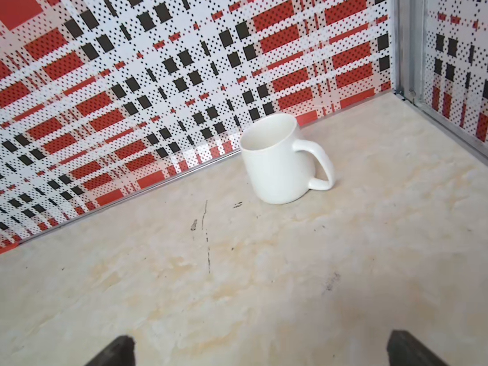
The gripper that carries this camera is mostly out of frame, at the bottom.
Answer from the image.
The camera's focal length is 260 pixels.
Determine the left-right offset of the white mug at (277, 160) from the fingertips. -> right by 0.9 in
What depth would a depth sensor at the camera report for the white mug at (277, 160)? -> roughly 12.5 in
